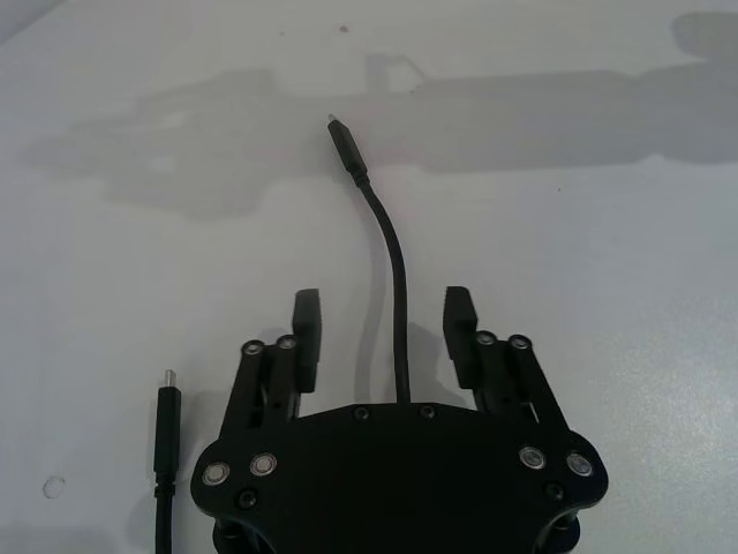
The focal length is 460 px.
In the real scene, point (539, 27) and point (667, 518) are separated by 26 centimeters, point to point.
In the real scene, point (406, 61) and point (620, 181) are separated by 14 centimeters, point to point.
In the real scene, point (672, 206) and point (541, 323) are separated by 9 centimeters, point to point.
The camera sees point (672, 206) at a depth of 21 centimeters.
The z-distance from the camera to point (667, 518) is 16 centimeters.
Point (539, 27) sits 27 centimeters from the camera.
